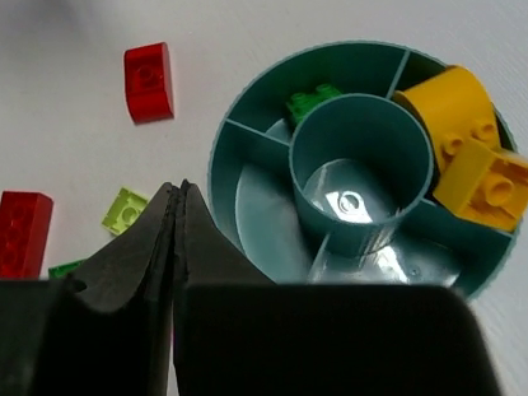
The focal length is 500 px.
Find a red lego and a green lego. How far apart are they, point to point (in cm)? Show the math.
Red lego: pixel (24, 214), depth ~ 36.1 cm
Green lego: pixel (126, 208), depth ~ 34.7 cm
Difference in the image plane ~ 7.7 cm
Depth difference = 36.1 - 34.7 = 1.4 cm
Straight-line distance = sqrt(difference in the image plane**2 + depth difference**2) = sqrt(7.7**2 + 1.4**2) = 7.8 cm
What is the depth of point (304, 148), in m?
0.261
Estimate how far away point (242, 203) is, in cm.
32.1
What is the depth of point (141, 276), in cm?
8.1
